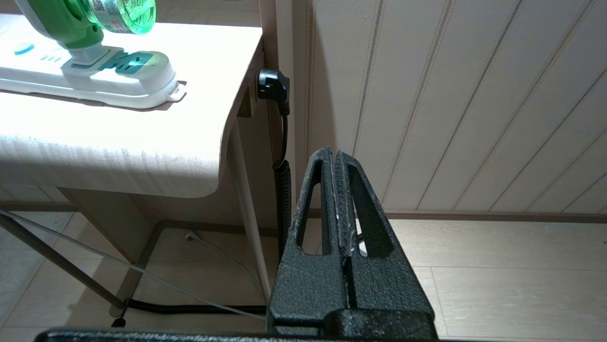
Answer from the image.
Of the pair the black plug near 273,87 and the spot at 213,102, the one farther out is the black plug near 273,87.
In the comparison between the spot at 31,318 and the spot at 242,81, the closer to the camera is the spot at 242,81.
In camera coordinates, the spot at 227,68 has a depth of 290 mm.
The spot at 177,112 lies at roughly 250 mm from the camera.
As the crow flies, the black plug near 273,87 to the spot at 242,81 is 53 mm.
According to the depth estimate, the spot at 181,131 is 235 mm from the camera.
